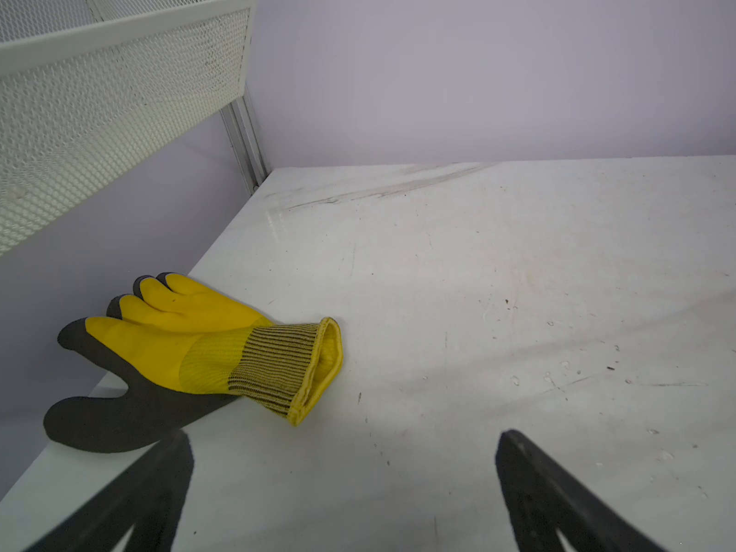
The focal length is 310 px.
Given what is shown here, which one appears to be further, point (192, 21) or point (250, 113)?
point (250, 113)

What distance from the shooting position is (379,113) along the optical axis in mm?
431

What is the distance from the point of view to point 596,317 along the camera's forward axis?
226 mm

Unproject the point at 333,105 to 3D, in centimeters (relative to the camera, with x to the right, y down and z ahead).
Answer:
(-5.0, -23.0, 43.9)

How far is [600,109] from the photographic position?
1.235 ft

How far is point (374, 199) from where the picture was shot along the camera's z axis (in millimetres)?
384

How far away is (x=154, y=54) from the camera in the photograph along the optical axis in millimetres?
160

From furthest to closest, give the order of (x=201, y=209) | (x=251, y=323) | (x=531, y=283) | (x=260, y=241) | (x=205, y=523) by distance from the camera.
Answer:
(x=201, y=209)
(x=260, y=241)
(x=531, y=283)
(x=251, y=323)
(x=205, y=523)

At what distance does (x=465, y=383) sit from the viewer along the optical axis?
20.1 centimetres

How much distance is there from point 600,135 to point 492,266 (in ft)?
0.858

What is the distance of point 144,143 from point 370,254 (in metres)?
0.194

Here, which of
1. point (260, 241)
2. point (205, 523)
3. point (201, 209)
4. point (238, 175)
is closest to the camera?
point (205, 523)

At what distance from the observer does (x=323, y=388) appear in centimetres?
19.2

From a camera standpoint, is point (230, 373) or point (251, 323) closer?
point (230, 373)

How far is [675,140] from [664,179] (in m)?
0.077

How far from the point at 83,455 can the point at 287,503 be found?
0.480 feet

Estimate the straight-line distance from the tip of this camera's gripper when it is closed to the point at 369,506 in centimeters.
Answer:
8.9

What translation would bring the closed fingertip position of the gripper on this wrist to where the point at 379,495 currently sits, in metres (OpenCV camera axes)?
(0.011, 0.057, 0.067)

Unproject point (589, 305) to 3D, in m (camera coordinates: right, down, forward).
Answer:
(0.161, 0.020, 0.234)

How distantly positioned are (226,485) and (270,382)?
56 mm

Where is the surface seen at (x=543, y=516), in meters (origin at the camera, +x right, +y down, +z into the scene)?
(0.043, 0.056, 0.080)

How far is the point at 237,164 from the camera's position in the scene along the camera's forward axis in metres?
0.454

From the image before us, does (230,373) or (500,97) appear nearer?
(230,373)

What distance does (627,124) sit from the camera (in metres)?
0.379

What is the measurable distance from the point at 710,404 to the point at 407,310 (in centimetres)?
17.4

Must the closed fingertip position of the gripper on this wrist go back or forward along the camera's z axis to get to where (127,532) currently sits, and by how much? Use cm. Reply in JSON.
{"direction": "back", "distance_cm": 2.9}

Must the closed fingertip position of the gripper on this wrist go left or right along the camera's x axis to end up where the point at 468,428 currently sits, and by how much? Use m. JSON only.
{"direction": "right", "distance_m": 0.062}
